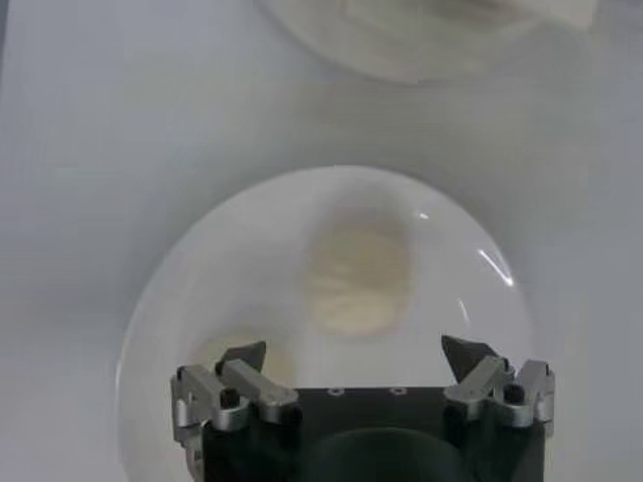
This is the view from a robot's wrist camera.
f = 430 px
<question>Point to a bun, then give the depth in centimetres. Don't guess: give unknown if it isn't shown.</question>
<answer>(x=358, y=271), 32.7 centimetres</answer>
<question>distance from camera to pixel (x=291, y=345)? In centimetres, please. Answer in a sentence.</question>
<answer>The depth is 31.7 centimetres.</answer>
